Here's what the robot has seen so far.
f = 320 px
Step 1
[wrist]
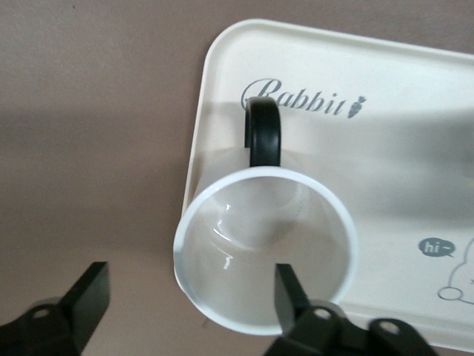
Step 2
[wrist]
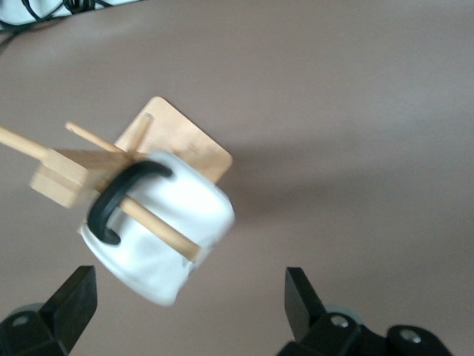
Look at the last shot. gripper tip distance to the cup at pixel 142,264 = 65 millimetres
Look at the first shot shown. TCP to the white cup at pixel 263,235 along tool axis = 83 millimetres
